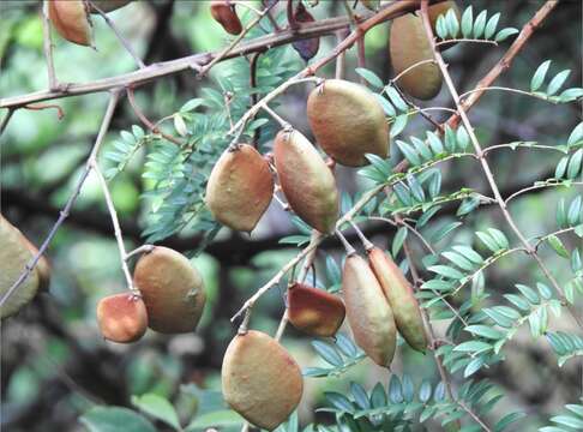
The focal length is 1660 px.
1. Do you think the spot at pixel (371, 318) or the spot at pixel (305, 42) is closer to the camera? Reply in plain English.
The spot at pixel (371, 318) is closer.
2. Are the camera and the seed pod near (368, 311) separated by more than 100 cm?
nope
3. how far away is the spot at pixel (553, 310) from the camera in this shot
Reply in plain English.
Maybe 79.3 cm.
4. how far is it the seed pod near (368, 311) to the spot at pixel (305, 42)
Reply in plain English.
Best guess: 23.0 cm.
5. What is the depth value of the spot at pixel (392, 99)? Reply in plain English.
87.0 cm.
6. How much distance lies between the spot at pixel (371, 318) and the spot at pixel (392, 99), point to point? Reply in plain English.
Around 13.8 cm, point to point.
